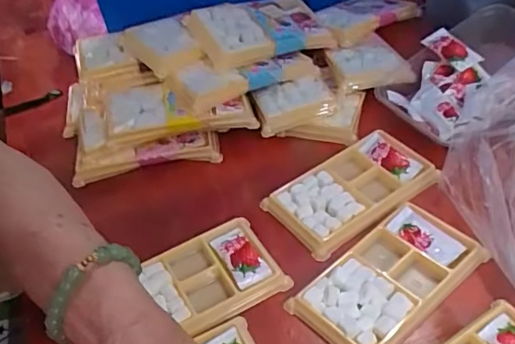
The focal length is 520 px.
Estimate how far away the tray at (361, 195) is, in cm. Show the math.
Edge pixels: (290, 232), (409, 148)
Real size ≈ 12.3 cm
Size in pixels = √((409 - 290)² + (232 - 148)²) = 146 px
Depth = focal length · real size / size in pixels = 520 · 12.3 / 146 = 43.8 cm
